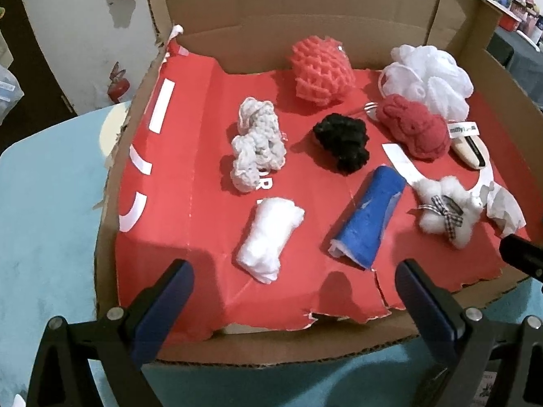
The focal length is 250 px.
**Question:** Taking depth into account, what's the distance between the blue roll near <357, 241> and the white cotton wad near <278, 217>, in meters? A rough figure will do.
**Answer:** approximately 0.05 meters

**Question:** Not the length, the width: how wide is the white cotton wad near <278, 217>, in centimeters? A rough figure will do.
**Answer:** approximately 2 centimeters

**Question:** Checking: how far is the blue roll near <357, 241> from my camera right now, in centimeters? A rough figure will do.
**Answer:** approximately 14 centimeters

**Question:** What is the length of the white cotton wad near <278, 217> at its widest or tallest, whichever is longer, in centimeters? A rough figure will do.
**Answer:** approximately 5 centimeters

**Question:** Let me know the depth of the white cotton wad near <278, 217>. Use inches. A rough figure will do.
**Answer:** approximately 6 inches

